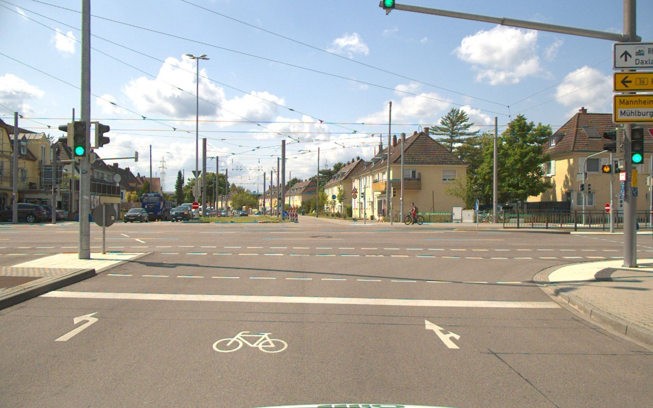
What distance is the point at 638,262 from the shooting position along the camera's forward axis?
1387 centimetres

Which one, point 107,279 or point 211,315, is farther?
point 107,279

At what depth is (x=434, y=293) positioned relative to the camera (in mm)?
9502

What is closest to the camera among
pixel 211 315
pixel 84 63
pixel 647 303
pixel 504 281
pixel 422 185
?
pixel 211 315

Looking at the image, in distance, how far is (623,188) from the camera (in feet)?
162

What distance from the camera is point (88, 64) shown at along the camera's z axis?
13272 millimetres

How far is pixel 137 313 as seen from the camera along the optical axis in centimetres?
736

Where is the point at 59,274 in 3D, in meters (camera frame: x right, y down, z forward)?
(-4.93, 1.27, 9.91)

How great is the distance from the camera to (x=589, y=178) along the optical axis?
49.1 meters

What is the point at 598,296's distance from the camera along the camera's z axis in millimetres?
8695

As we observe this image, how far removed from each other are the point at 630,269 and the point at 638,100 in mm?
3768

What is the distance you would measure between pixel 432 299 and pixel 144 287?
4.87m

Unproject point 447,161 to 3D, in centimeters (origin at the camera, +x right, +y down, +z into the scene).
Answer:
(1341, -433, 6402)

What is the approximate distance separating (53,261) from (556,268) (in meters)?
11.8

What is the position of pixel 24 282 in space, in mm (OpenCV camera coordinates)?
(-5139, 1296, 9193)

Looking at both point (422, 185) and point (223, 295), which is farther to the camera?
point (422, 185)

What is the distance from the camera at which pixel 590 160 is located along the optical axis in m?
49.3

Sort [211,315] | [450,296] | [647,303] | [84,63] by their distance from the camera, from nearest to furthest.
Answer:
[211,315] < [647,303] < [450,296] < [84,63]

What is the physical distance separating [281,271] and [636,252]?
1127 centimetres

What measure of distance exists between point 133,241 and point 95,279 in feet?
29.2

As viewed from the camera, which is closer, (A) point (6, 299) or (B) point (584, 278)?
(A) point (6, 299)

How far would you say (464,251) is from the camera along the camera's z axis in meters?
16.6

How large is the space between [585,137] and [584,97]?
41256 millimetres
